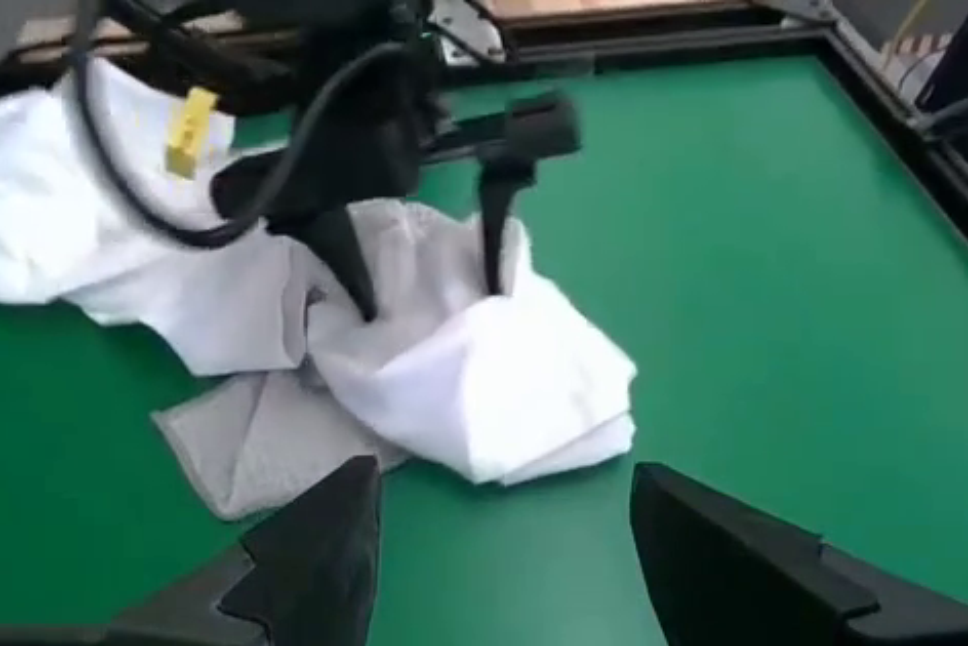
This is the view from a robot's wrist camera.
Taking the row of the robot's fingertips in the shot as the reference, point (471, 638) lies below it.
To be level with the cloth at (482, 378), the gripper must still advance 213 mm.
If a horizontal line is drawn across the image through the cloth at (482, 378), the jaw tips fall below it.
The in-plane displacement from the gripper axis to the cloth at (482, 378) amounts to 8 mm to the right and 64 mm down.
